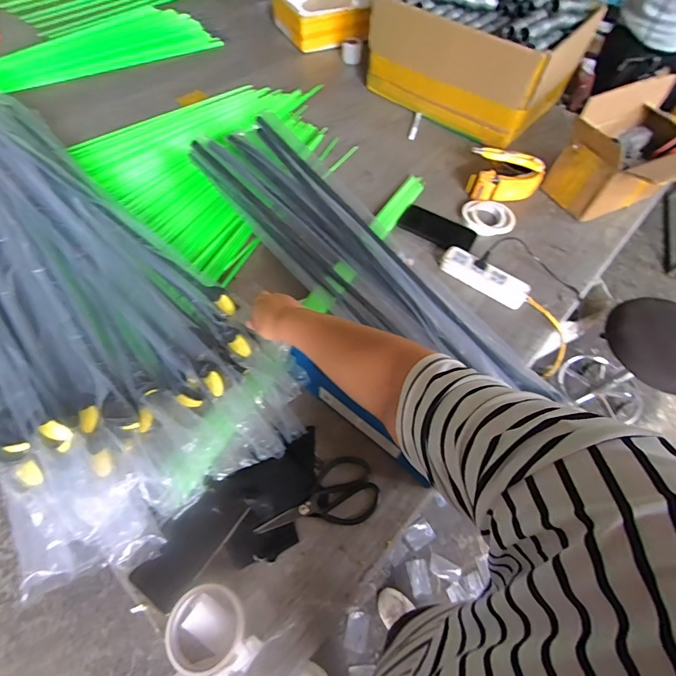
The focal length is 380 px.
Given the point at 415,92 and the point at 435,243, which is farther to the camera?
the point at 415,92

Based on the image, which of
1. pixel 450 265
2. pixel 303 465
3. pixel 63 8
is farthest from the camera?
pixel 63 8

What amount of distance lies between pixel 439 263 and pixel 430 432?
0.534m

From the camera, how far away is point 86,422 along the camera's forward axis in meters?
0.518

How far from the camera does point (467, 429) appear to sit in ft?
0.912

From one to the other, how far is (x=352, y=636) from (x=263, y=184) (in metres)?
1.190

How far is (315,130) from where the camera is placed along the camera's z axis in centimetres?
97.1

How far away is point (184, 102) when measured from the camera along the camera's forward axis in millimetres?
1042

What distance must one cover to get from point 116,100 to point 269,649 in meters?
1.247

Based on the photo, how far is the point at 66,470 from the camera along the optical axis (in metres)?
0.479

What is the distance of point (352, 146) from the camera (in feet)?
3.099

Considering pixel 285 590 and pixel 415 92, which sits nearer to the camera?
pixel 285 590

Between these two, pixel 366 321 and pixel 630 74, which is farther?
pixel 630 74

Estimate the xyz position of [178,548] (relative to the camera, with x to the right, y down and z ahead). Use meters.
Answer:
(-0.390, 0.514, 0.934)

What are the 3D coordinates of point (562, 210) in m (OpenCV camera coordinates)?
(0.488, -0.279, 0.836)

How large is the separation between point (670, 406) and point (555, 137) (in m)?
0.937

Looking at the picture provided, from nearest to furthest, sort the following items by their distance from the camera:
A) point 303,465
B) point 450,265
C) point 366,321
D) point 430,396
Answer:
point 430,396
point 303,465
point 366,321
point 450,265

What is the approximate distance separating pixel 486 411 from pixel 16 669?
144.9cm

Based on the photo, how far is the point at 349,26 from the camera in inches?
43.21

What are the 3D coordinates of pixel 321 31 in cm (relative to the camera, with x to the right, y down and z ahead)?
(-4.6, -87.7, 109.5)

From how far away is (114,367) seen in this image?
1.823 feet

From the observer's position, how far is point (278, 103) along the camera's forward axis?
3.337 ft

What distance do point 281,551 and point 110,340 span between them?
1.293 ft
